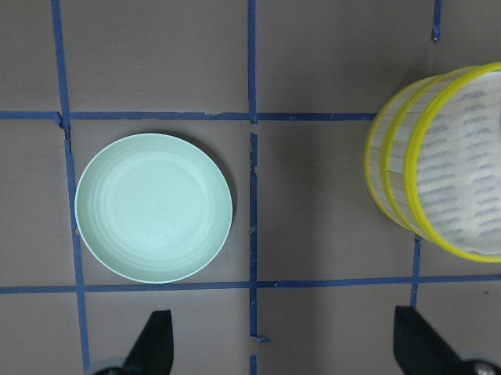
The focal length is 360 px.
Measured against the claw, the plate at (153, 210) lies left.
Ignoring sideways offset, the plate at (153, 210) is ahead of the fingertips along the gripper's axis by 333 millimeters.
